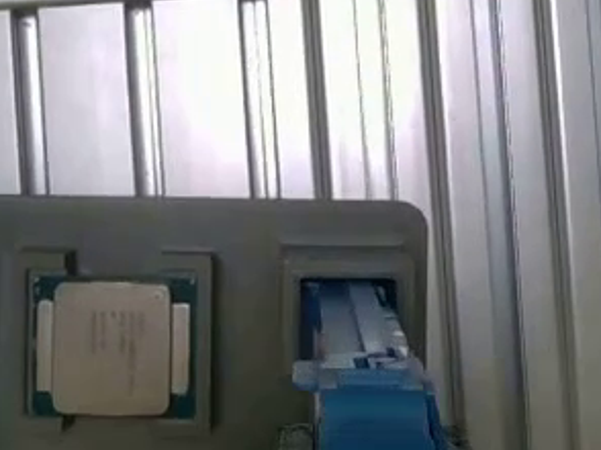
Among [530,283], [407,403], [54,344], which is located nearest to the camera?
[407,403]

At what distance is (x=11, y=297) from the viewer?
0.867 feet

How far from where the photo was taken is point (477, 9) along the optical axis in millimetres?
274

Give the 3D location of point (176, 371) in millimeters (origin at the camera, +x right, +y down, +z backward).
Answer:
(-39, 45, -259)

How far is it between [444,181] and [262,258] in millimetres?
68

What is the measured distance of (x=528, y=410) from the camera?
283 millimetres

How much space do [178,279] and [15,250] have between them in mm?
56

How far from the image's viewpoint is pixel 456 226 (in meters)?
0.278

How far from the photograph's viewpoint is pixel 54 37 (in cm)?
27.3

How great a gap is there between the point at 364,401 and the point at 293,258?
5.16 inches

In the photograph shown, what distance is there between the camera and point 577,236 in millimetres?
278

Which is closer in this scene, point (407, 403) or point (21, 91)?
point (407, 403)

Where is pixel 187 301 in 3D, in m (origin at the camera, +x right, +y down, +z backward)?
(-0.036, 0.024, -0.259)

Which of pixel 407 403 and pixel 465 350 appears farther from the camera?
pixel 465 350

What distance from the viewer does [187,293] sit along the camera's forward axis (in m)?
0.259

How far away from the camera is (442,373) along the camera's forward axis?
281 mm

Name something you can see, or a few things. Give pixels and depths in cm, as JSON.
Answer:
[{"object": "disk", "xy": [360, 385], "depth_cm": 11.8}, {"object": "small square silver chip", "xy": [109, 348], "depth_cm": 25.6}]
